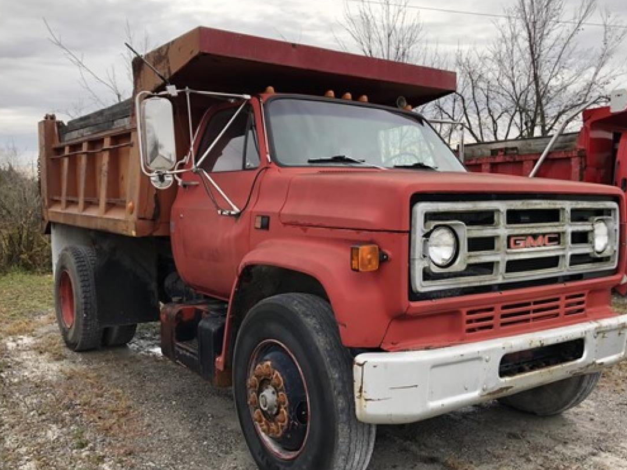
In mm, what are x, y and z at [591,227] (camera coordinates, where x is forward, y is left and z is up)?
(3550, -1580, 41)

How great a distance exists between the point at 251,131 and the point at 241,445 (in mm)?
2015

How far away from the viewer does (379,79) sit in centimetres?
480

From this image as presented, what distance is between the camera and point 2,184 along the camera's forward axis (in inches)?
695

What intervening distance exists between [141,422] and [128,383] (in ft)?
3.21

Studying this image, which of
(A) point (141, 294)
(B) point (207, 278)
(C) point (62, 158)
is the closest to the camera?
(B) point (207, 278)

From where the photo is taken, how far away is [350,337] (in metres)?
2.85

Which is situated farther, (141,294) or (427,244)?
(141,294)

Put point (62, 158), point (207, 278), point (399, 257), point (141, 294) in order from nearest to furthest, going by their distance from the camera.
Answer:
point (399, 257)
point (207, 278)
point (141, 294)
point (62, 158)

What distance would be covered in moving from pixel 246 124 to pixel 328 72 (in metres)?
0.76

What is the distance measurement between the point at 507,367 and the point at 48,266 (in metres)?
12.4

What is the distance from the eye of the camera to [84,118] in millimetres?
6565

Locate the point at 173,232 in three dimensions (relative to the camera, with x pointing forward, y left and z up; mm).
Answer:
(4867, 1085, 16)

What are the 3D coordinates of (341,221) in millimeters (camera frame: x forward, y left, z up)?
(3027, -135, 66)

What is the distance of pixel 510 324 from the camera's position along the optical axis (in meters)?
3.20

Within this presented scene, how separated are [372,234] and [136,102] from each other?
76.6 inches

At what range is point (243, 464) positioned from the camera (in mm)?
3669

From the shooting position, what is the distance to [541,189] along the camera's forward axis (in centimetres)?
325

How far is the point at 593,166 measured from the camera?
9.66 m

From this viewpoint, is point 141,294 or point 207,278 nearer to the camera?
point 207,278

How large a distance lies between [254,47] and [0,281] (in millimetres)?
9979

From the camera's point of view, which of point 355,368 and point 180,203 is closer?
point 355,368

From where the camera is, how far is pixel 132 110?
17.1ft
